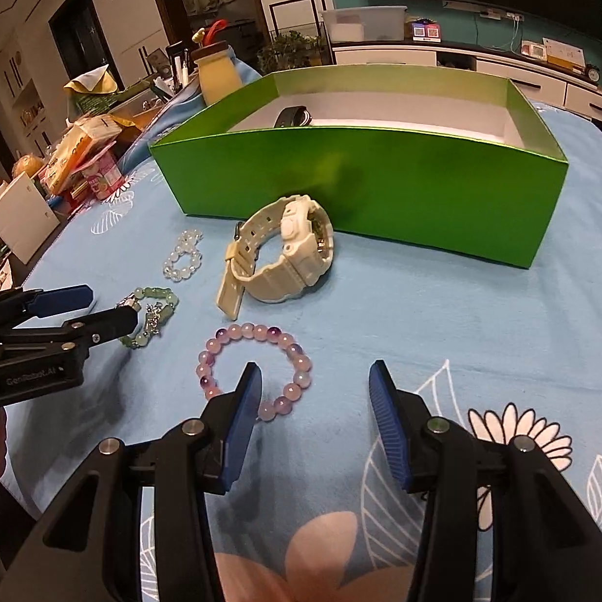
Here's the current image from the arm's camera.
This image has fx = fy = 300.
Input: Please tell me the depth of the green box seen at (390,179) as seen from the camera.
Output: Approx. 14.5 cm.
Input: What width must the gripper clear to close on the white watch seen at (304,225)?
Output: Approx. 7.1 cm.
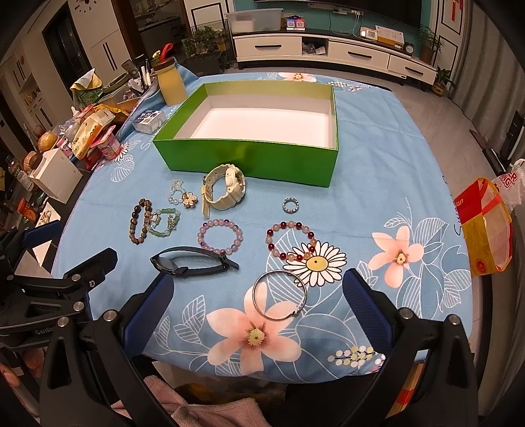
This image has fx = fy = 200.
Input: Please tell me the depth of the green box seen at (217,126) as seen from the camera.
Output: Approx. 38.5 cm.
